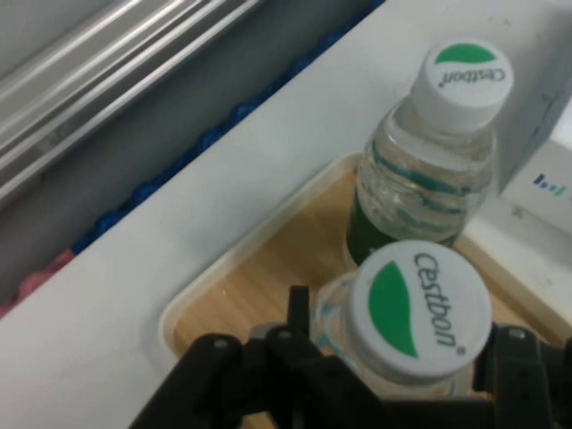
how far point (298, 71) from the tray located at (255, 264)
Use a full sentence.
Point (298, 71) and the tray located at (255, 264) sit about 37.6 centimeters from each other.
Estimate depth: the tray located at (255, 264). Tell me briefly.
The depth of the tray located at (255, 264) is 35.9 centimeters.
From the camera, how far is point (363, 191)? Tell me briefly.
The camera depth at point (363, 191) is 26.3 centimeters.
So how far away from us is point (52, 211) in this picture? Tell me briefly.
The z-distance from the camera to point (52, 211) is 56.7 centimeters.
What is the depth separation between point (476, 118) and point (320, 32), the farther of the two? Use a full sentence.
Taking point (476, 118) as the reference, point (320, 32) is farther away by 53.0 centimeters.
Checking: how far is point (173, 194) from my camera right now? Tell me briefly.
The distance from the camera to point (173, 194) is 38.7 centimeters.
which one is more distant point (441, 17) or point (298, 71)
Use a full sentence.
Given point (441, 17) and point (298, 71), the farther one from the lens is point (298, 71).
